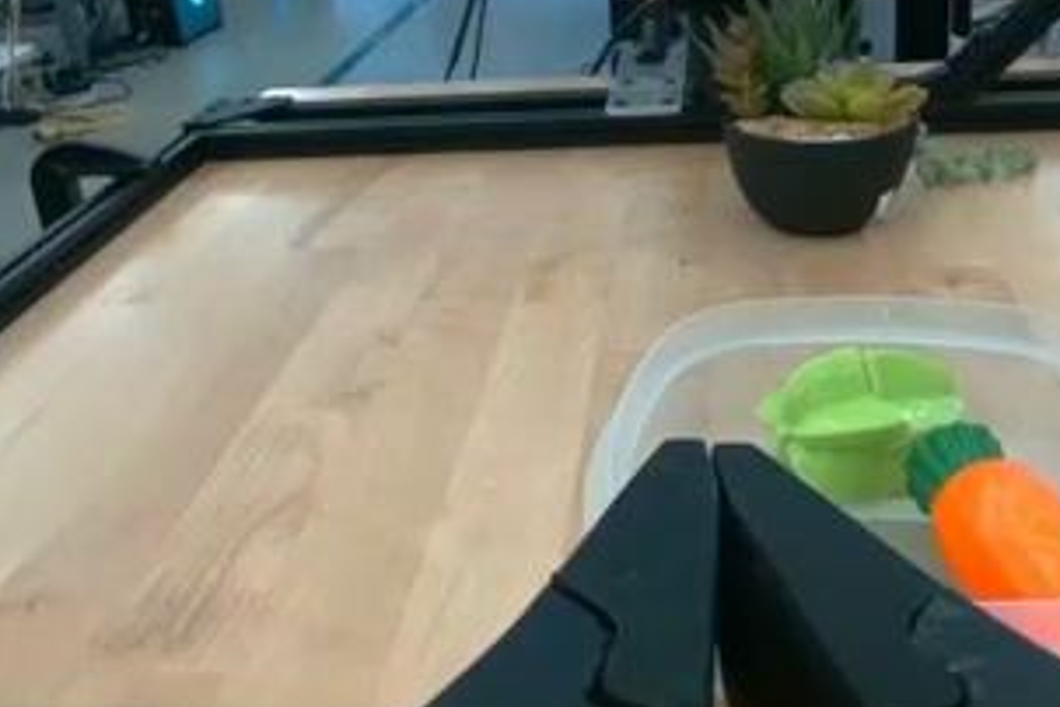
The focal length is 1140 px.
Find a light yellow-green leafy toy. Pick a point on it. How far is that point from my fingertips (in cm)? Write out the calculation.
Where the fingertips would meet: pixel (722, 503), depth ≈ 11.0 cm
Light yellow-green leafy toy: pixel (862, 400), depth ≈ 36.1 cm
Ahead = object depth − fingertip depth = 36.1 − 11.0 = 25.1 cm
Right of the fingertips ≈ 6.8 cm
Down from the fingertips ≈ 1.1 cm
Total distance = √(ahead² + right² + down²) = √(25.1² + 6.8² + 1.1²) = 26.0 cm
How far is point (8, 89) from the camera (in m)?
4.139
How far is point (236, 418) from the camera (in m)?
0.468
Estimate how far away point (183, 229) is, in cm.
66.4
